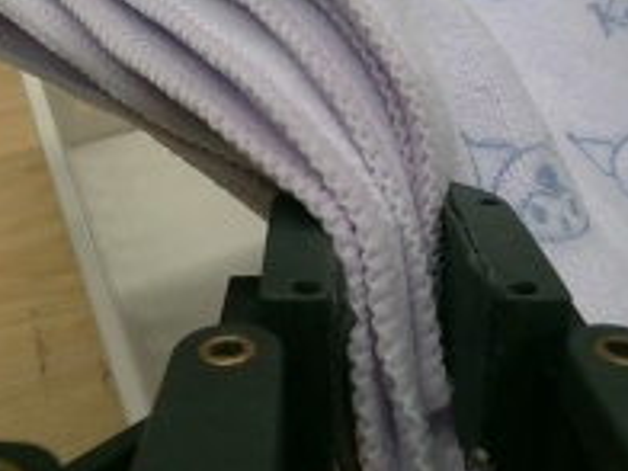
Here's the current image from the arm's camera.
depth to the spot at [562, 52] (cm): 16
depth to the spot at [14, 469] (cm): 6
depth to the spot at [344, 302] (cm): 9
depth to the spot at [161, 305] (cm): 28
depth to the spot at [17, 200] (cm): 31
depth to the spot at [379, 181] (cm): 9
